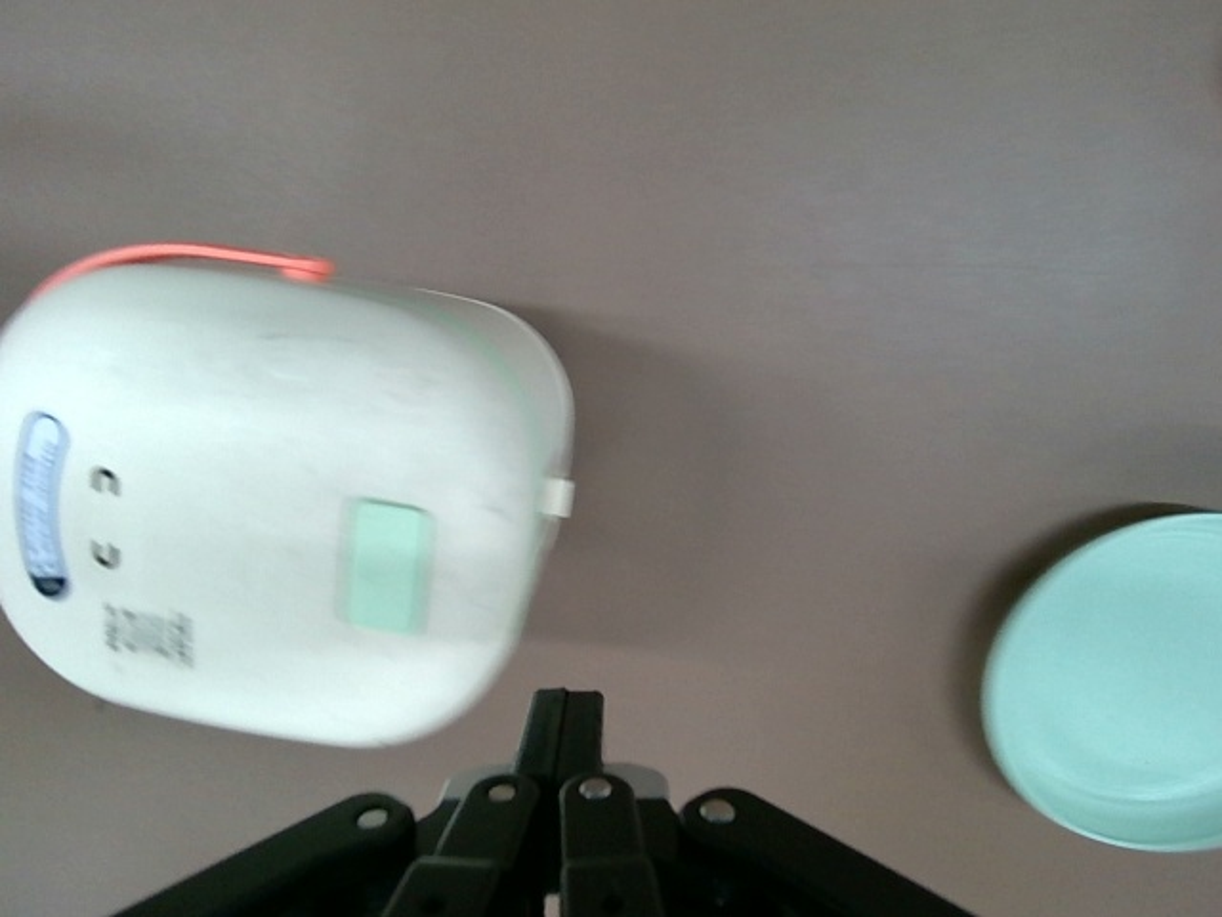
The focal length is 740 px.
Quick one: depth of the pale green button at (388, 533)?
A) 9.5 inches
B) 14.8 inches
A
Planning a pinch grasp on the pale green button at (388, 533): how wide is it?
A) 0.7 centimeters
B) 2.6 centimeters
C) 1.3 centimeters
B
